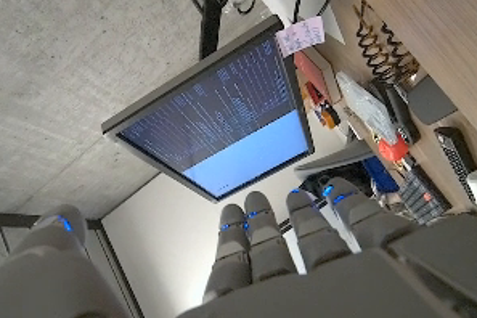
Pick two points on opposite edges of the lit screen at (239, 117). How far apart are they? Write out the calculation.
Real span ≈ 33.2 cm
Opposite edges: (159, 160), (290, 91)
Apparent span = sqrt((290 - 159)^2 + (160 - 91)^2) = 148 px
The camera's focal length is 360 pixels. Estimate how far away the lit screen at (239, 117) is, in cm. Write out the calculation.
Distance from the camera = focal length * real span / apparent span = 360 * 33.2 / 148 = 80.8 cm
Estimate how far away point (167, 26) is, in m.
1.47
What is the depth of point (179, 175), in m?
0.93
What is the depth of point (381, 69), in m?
0.67
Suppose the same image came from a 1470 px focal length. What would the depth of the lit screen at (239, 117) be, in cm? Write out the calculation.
Distance from the camera = focal length * real span / apparent span = 1470 * 33.2 / 148 = 329.8 cm
